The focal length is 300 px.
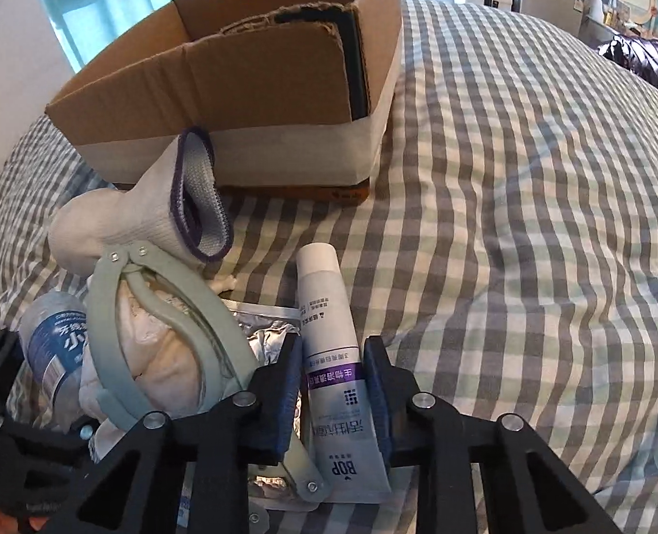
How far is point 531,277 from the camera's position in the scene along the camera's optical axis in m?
0.13

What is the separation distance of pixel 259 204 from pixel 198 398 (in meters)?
0.12

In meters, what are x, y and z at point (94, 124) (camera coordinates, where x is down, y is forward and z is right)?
(-0.082, 0.118, -0.135)

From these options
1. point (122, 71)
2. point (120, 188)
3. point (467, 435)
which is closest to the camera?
point (467, 435)

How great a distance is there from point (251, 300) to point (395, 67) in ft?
0.54

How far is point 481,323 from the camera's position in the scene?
0.12m

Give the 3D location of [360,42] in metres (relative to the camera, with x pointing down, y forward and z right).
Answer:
(-0.073, 0.077, 0.010)

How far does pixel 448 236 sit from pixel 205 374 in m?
0.13

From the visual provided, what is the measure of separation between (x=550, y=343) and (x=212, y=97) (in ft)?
0.57

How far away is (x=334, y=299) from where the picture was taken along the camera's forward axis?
12.4 centimetres

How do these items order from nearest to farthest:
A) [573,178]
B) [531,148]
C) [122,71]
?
1. [122,71]
2. [573,178]
3. [531,148]

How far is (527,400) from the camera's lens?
3.66 inches

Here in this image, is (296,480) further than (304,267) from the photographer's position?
No

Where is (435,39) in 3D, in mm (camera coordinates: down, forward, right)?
(-241, 234, 112)

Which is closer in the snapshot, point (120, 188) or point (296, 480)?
point (296, 480)

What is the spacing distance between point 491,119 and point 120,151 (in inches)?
9.89

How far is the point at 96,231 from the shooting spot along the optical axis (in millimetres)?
119

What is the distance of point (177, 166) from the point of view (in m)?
0.10

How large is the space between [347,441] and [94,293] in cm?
11.5

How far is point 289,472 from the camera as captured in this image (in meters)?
0.09

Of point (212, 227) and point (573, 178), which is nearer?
point (212, 227)

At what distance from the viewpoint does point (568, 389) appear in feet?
0.30

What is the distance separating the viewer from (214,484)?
0.154 ft
